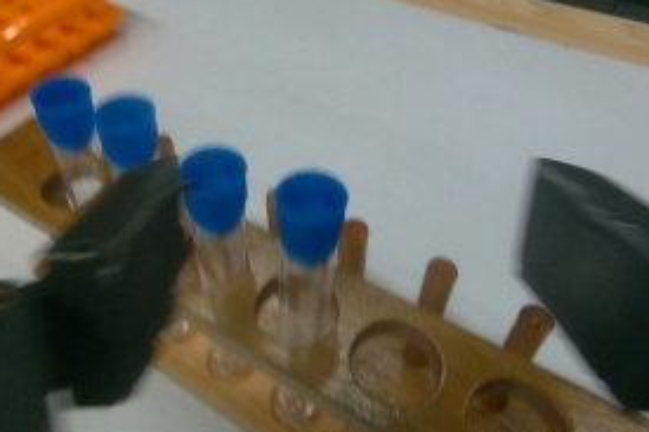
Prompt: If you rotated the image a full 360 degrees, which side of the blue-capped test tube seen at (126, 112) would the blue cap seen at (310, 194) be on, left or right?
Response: right

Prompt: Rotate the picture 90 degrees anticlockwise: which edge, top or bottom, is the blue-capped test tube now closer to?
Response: bottom

